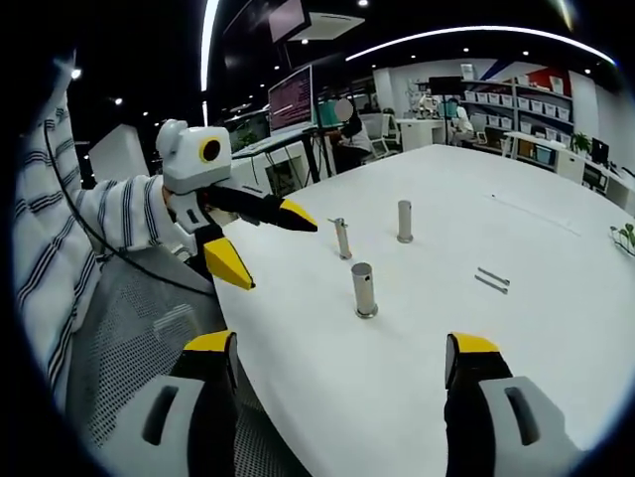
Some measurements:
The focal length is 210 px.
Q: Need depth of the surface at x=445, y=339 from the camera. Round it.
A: about 0.17 m
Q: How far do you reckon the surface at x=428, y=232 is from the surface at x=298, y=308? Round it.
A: about 0.24 m
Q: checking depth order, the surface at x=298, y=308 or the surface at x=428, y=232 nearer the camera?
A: the surface at x=298, y=308
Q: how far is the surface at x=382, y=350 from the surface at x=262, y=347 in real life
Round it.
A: about 0.13 m
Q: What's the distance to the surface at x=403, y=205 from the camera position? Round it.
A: about 0.29 m
